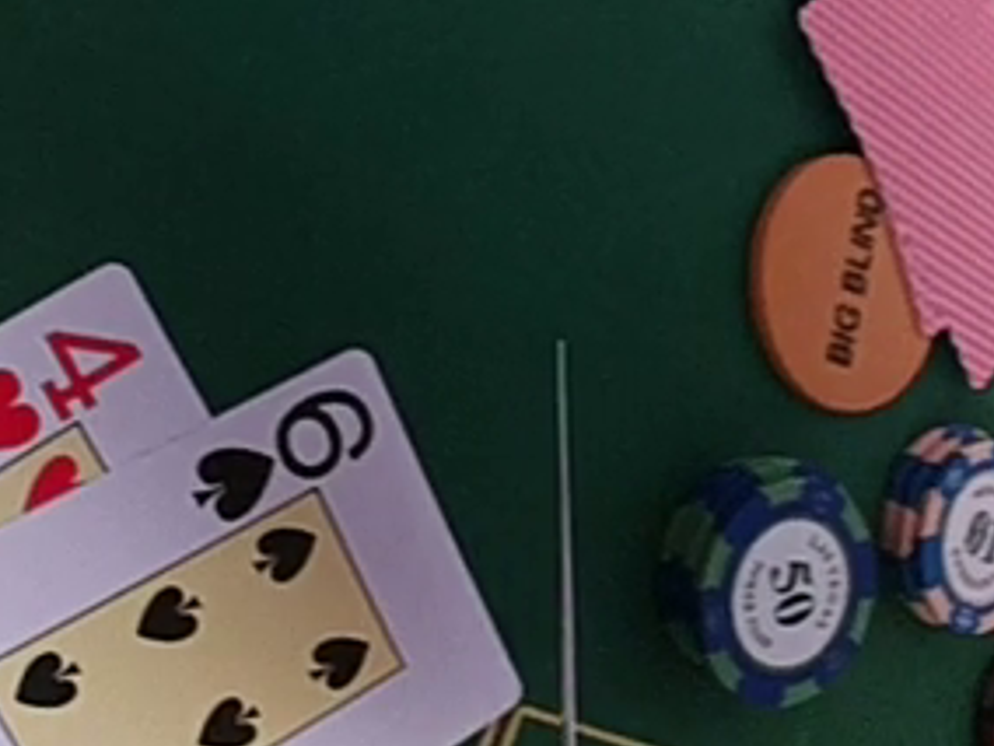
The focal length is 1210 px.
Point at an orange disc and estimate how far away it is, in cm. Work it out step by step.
Location: (838, 323)
Edges: (791, 177), (868, 410)
Span in pixels = √((868 − 791)² + (410 − 177)²) = 245 px
Physical span ≈ 4.7 cm
Distance = focal length × physical span / span in pixels = 1210 × 4.7 / 245 = 23.2 cm
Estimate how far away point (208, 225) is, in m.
0.164
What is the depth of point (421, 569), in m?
0.177
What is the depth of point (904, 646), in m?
0.230
